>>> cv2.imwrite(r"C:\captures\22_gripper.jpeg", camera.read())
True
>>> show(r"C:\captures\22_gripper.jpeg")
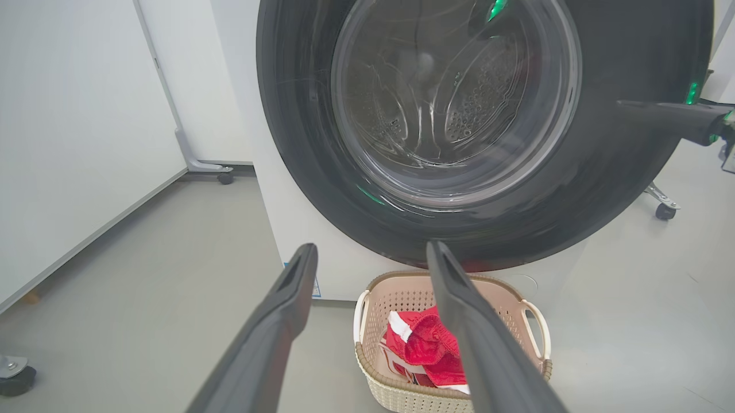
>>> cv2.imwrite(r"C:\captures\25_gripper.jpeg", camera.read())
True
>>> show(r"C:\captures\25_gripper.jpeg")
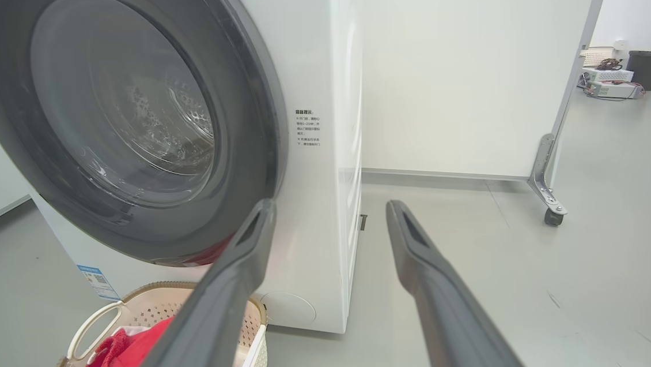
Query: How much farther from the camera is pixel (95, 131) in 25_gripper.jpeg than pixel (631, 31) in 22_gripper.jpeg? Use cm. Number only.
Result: 15.1
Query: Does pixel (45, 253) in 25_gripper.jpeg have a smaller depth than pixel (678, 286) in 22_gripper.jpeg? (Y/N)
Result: N
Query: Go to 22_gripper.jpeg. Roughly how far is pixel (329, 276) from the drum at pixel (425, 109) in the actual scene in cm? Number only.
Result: 35.4
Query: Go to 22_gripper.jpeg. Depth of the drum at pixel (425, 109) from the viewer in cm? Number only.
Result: 41.5
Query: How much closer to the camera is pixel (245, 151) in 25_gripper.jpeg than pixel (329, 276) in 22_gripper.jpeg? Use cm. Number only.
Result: 25.5
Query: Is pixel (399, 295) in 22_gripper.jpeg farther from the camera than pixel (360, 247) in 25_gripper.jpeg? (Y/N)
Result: N
